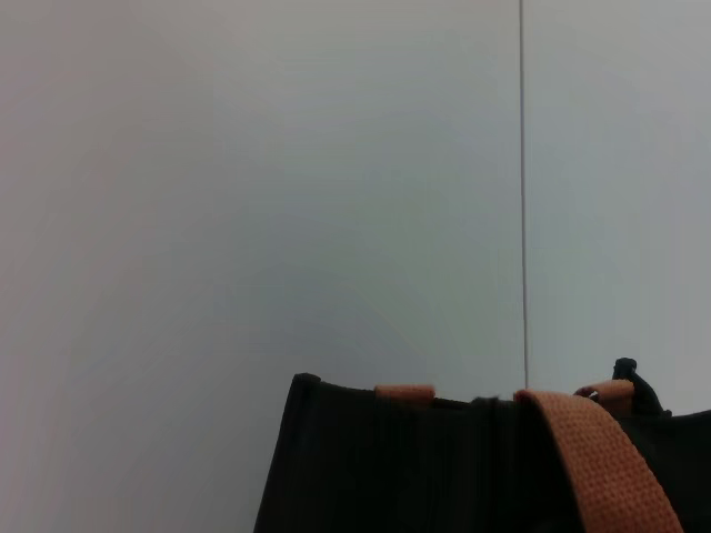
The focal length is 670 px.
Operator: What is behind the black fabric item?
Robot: A pale, plain surface with a thin vertical seam is behind it.
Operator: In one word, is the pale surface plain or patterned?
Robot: Plain
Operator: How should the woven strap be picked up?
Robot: Pinch it gently and lift.
Operator: Depth-wise, which is further back, the surface at (691, 30) or the pale panelled wall near (334, 167)?
Robot: the surface at (691, 30)
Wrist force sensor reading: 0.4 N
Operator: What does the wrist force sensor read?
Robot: 0.4 N
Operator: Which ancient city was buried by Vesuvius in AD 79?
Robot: Pompeii was buried by the eruption of Vesuvius in AD 79.
